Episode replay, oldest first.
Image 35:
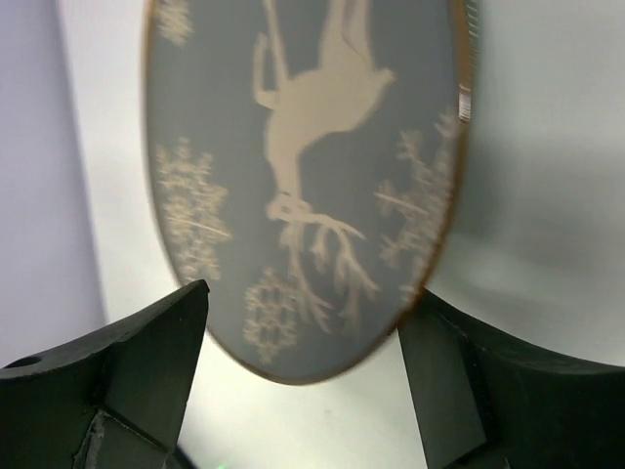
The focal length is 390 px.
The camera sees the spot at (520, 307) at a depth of 5 inches.
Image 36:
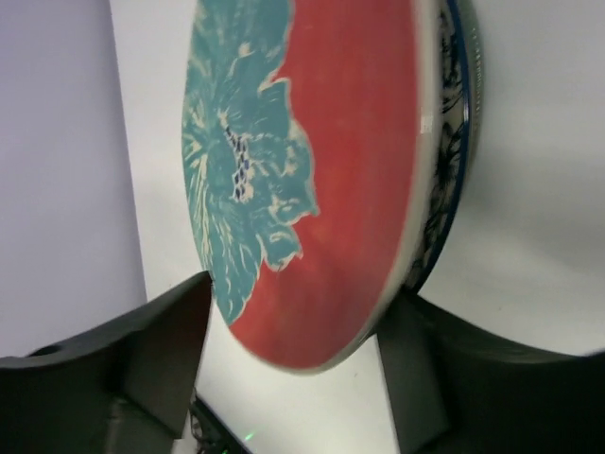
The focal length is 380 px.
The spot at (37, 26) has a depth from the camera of 18 inches.
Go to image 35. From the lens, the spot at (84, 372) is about 3 inches away.
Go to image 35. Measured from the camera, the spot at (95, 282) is 22 inches away.
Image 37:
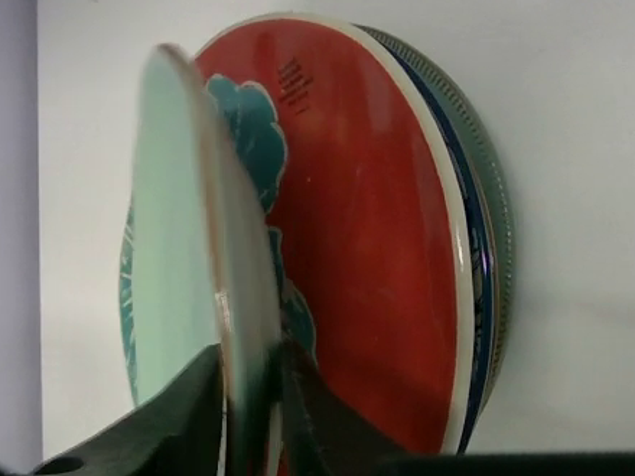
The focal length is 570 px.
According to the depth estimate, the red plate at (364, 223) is 7 inches from the camera.
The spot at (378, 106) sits 7 inches from the camera.
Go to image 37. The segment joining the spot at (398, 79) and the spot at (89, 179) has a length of 15 inches.
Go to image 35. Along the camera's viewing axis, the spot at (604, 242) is 4 inches out.
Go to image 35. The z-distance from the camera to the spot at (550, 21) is 5 inches.
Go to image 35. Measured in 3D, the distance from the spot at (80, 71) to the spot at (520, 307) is 20 inches.
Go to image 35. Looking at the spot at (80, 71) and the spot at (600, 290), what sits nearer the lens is the spot at (600, 290).
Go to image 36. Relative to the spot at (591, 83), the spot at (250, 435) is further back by 10 inches.
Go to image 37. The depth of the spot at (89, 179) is 19 inches.
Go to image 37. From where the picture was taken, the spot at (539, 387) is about 8 inches away.
